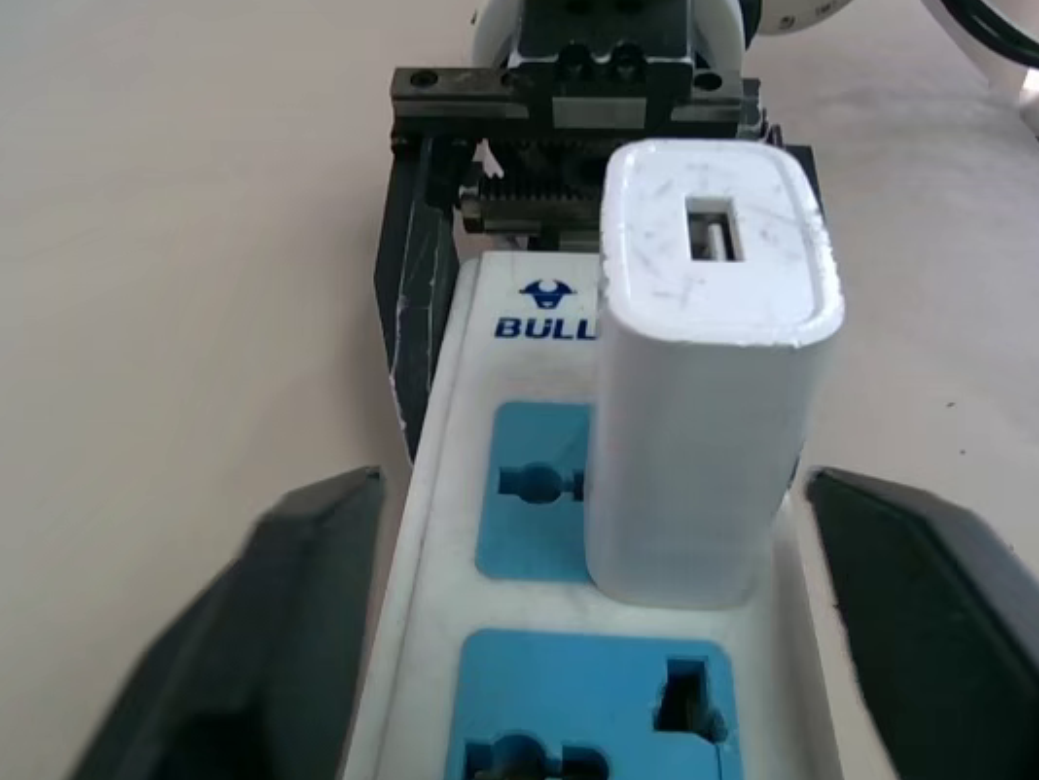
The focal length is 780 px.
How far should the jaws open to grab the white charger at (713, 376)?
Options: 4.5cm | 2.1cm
2.1cm
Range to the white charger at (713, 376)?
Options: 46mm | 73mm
73mm
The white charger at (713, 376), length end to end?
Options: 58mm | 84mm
58mm
